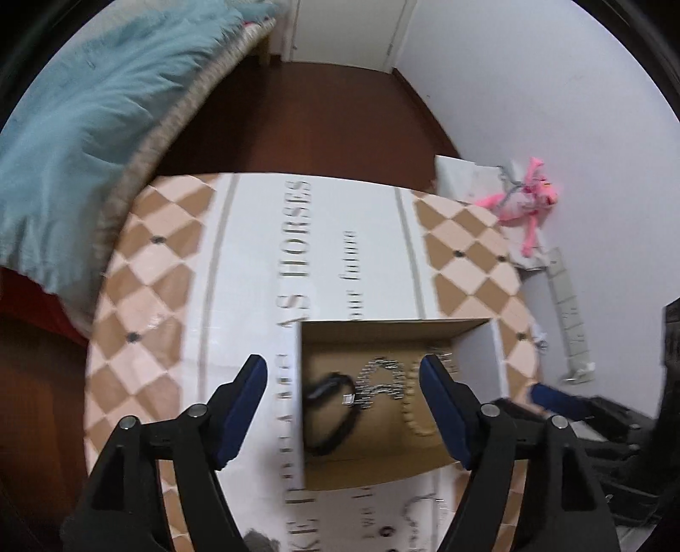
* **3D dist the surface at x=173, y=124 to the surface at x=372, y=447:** 65.7 cm
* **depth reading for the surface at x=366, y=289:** 27.9 cm
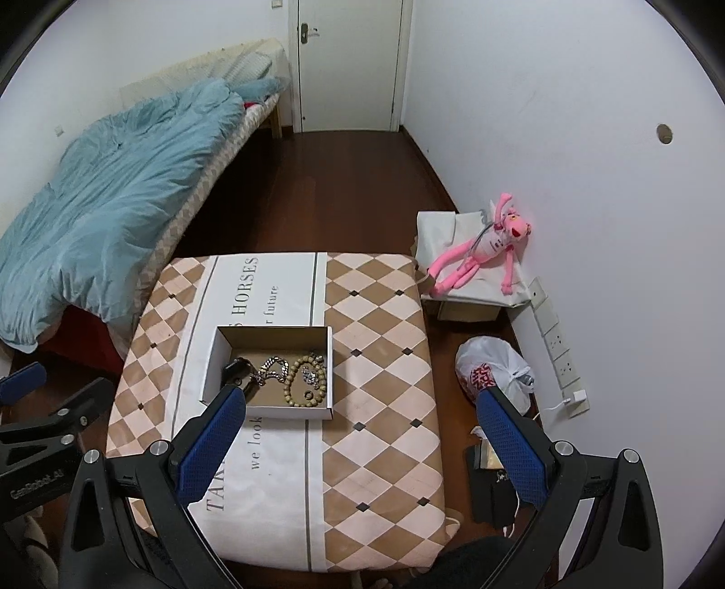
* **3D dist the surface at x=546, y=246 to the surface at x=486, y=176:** 45.9 cm
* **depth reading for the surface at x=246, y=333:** 39.9 cm
